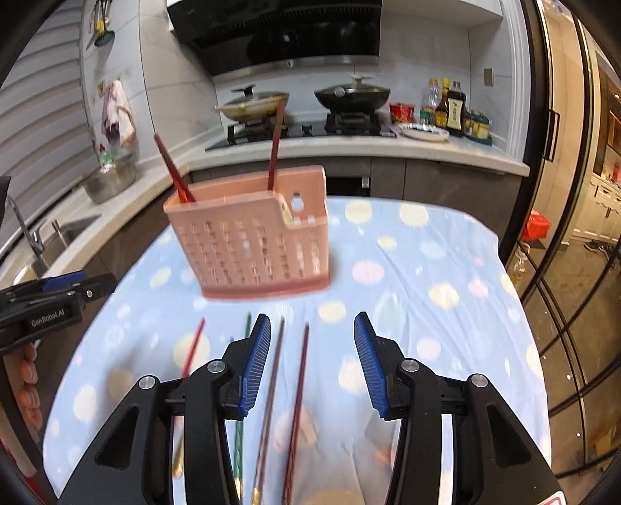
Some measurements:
1. Depth of the spot at pixel x=391, y=62 from the viewer (cm)? Tell me briefly.
Maybe 87.1 cm.
2. Say the depth of the spot at pixel x=339, y=186. (in cm) Tell me briefly.
Somewhere near 81.0 cm.
3. The spot at pixel x=283, y=250 is how far from the camera (cm)? Answer in a sentence.
It's about 27.4 cm away.
4. Roughly how far is the spot at pixel x=255, y=414 from the spot at pixel x=391, y=62 in the actual scene (cm)? Answer in a sentence.
They're about 142.6 cm apart.
5. Say the depth of the spot at pixel x=382, y=409. (in cm) Tell me briefly.
About 6.5 cm from the camera.
